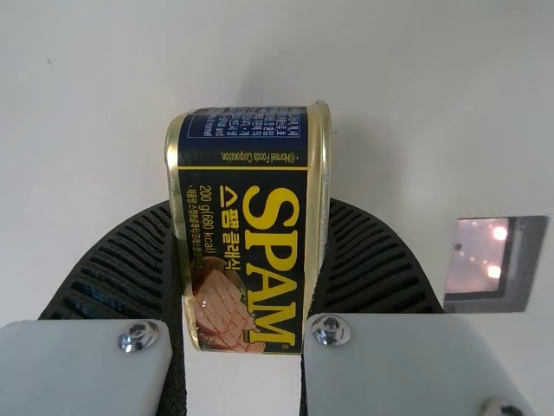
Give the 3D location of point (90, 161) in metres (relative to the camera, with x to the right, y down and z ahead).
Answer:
(-0.101, -0.025, 0.182)

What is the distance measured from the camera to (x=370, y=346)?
0.06m

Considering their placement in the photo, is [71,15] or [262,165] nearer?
[262,165]

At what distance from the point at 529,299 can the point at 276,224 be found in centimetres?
19.9

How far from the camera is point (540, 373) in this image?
0.733 ft

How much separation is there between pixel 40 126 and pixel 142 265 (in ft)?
0.45

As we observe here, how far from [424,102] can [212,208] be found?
0.13m

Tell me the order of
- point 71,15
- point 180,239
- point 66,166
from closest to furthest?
point 180,239
point 71,15
point 66,166

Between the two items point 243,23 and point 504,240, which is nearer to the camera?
point 243,23

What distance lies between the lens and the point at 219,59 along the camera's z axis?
168 millimetres

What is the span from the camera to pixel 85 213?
190 mm

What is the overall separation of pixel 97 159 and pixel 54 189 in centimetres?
3.1

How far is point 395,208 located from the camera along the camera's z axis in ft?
0.62

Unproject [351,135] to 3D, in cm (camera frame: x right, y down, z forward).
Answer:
(3.9, -3.8, 17.9)

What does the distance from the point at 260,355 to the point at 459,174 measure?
161 mm

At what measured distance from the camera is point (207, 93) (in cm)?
17.3

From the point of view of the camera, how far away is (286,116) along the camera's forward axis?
9.6 cm

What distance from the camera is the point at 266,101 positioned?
174mm

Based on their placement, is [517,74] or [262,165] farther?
[517,74]

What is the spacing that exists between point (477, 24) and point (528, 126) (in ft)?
0.20

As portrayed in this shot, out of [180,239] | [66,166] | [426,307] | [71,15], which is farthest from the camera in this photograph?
[66,166]

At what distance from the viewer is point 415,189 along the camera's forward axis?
7.39 inches

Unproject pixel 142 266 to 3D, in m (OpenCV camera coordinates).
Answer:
(-0.035, 0.015, 0.089)
